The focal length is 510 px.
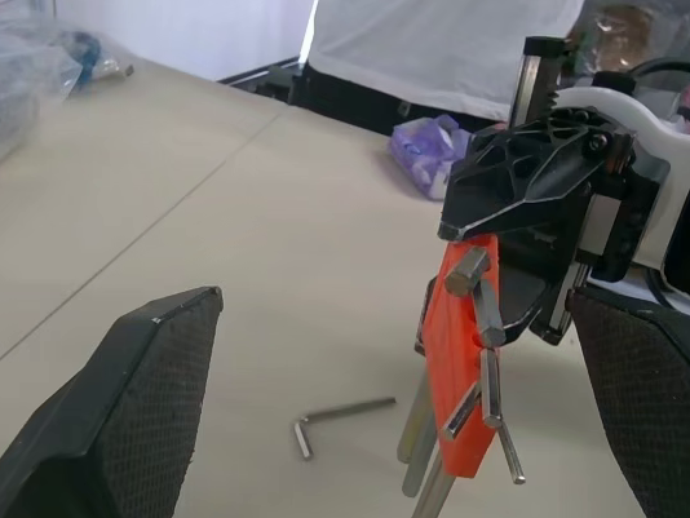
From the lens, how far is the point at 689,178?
168 mm

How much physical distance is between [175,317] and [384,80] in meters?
0.741

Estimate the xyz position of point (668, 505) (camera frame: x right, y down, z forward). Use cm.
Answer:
(4.5, 3.5, 7.0)

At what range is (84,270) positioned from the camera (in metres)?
0.348

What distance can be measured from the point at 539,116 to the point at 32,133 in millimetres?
478

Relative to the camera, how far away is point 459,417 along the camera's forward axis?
86 mm

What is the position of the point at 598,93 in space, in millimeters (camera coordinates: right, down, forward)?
(89, -58, 178)

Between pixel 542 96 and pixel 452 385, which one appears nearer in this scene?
pixel 452 385

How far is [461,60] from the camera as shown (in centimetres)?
71.6

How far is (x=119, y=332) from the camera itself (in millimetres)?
74

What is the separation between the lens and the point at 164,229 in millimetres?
411

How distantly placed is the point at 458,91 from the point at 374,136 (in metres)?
0.135

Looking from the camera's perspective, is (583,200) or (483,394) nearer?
(483,394)

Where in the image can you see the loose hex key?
[344, 411]

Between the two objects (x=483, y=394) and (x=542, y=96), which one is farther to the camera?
(x=542, y=96)

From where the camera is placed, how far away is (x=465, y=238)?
0.111 m

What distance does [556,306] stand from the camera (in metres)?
0.183

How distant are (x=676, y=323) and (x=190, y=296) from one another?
0.256 feet
